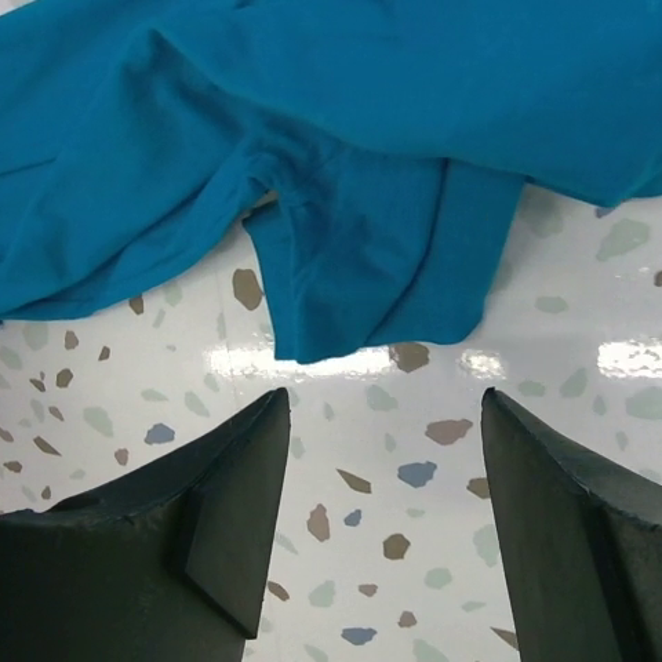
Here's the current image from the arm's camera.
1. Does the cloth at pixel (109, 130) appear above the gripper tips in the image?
yes
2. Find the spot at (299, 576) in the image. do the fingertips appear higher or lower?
higher
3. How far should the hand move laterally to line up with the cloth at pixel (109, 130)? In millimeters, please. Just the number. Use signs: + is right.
-104
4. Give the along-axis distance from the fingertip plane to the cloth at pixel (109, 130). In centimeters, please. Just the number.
10.9
